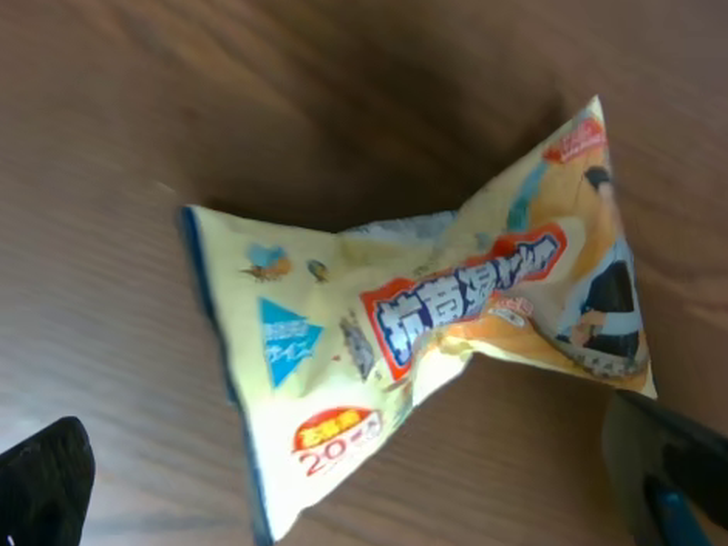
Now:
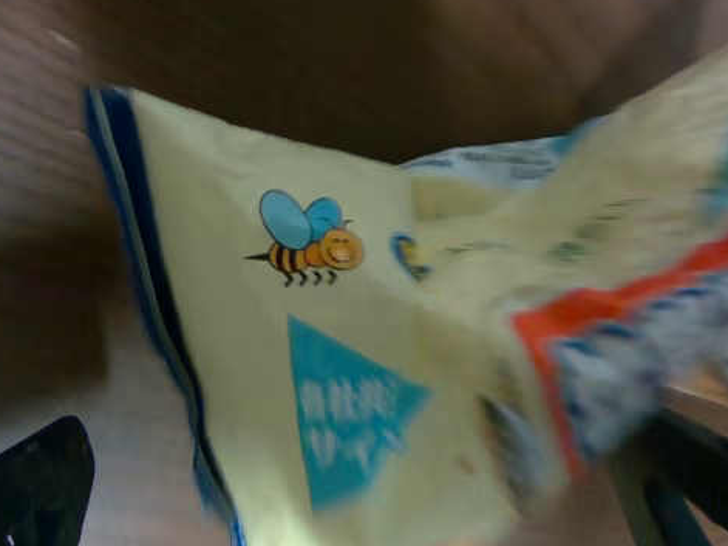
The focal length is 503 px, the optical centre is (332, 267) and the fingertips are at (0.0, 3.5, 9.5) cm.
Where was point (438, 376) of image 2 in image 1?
[326, 321]
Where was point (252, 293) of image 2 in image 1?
[242, 286]
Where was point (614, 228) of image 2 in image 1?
[440, 253]
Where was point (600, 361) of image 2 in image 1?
[397, 307]
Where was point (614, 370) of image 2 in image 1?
[402, 310]
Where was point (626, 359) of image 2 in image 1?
[408, 305]
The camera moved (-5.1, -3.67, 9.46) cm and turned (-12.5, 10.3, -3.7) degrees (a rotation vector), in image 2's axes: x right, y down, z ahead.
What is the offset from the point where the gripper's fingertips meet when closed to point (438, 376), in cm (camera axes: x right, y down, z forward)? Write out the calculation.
Same point in image 1: (326, 321)
Lens distortion: small
With the camera's turn undone = (326, 321) rotated by (12.5, -10.3, 3.7) degrees = (234, 207)
Parallax in x = 234 - 438 = -204 px
Pixels from centre = 234 - 332 = -98 px
Depth = (focal length * move right - pixels from centre * move ahead) / parallax = (503 * (-5.1) - (-98) * 9.46) / (-204) = (-2565.3 - (-927.08)) / (-204) = -1638.22 / (-204) = 8.0 cm
Right of the camera = (x - centre x) * depth / focal length = (438 - 332) * 8.0 / 503 = 1.7 cm
Down from the camera = (y - centre y) * depth / focal length = (376 - 267) * 8.0 / 503 = 1.7 cm
From the fingertips = (right, down, depth) - fingertips = (1.7, 1.7, 8.0) - (0.0, 3.5, 9.5) = (1.7, -1.8, -1.5) cm
Is that point where the fingertips would close? no
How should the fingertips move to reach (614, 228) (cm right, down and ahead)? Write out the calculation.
Same point in image 1: (440, 253)
Lens distortion: small
With the camera's turn undone = (440, 253) rotated by (12.5, -10.3, 3.7) degrees = (354, 146)
Parallax in x = 354 - 614 = -260 px
Pixels from centre = 354 - 332 = 22 px
Depth = (focal length * move right - pixels from centre * move ahead) / parallax = (503 * (-5.1) - 22 * 9.46) / (-260) = (-2565.3 - 208.12) / (-260) = -2773.42 / (-260) = 10.7 cm
Right of the camera = (x - centre x) * depth / focal length = (614 - 332) * 10.7 / 503 = 6.0 cm
Down from the camera = (y - centre y) * depth / focal length = (228 - 267) * 10.7 / 503 = -0.8 cm
From the fingertips = (right, down, depth) - fingertips = (6.0, -0.8, 10.7) - (0.0, 3.5, 9.5) = (6.0, -4.3, 1.2) cm
Is that point where the fingertips would close? no
